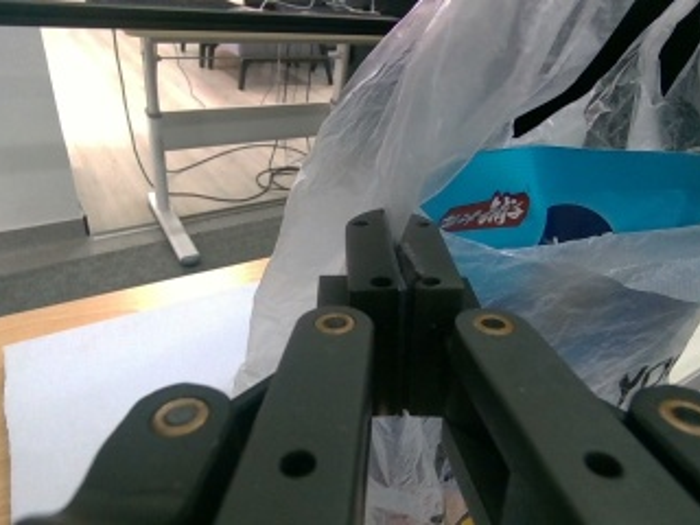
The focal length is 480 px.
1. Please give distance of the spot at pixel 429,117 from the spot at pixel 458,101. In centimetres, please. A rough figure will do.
1
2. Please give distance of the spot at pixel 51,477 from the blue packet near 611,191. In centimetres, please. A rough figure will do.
36
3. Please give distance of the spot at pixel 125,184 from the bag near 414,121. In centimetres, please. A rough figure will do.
215
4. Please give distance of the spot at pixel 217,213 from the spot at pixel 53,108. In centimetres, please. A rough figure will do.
67
